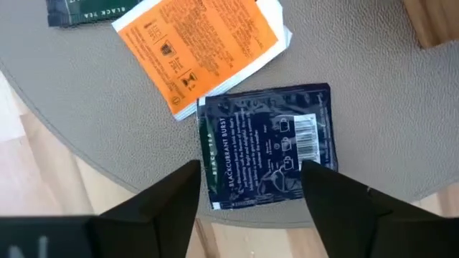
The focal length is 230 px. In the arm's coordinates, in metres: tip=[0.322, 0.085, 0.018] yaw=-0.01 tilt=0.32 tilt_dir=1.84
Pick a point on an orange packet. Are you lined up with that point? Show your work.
Orange packet: at (195, 39)
Going straight down, the gripper lands at: (253, 166)
Gap right in the picture ≈ -0.031 m
Gap up in the picture ≈ 0.068 m
Picture right, in the arm's axes = (cos(yaw), sin(yaw)) = (cos(-0.01), sin(-0.01)) = (1.000, -0.010)
Picture up, in the arm's axes = (-sin(yaw), cos(yaw)) = (0.010, 1.000)
Move = gap right × picture right + gap up × picture up = -0.031 × (1.000, -0.010) + 0.068 × (0.010, 1.000) = (-0.030, 0.068) m
New position = tip + move = (0.322, 0.085) + (-0.030, 0.068) = (0.292, 0.153) m
Distance to move = √((-0.030)² + 0.068²) = 0.074 m
Lined up (within 0.02 m)? 0.074 ≥ 0.02, so no
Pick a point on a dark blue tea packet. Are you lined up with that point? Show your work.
Dark blue tea packet: at (267, 126)
Going straight down, the gripper lands at: (253, 166)
Gap right in the picture ≈ 0.008 m
Gap up in the picture ≈ 0.021 m
Picture right, in the arm's axes = (cos(yaw), sin(yaw)) = (cos(-0.01), sin(-0.01)) = (1.000, -0.010)
Picture up, in the arm's axes = (-sin(yaw), cos(yaw)) = (0.010, 1.000)
Move = gap right × picture right + gap up × picture up = 0.008 × (1.000, -0.010) + 0.021 × (0.010, 1.000) = (0.008, 0.021) m
New position = tip + move = (0.322, 0.085) + (0.008, 0.021) = (0.330, 0.106) m
Distance to move = √(0.008² + 0.021²) = 0.022 m
Lined up (within 0.02 m)? 0.022 ≥ 0.02, so no
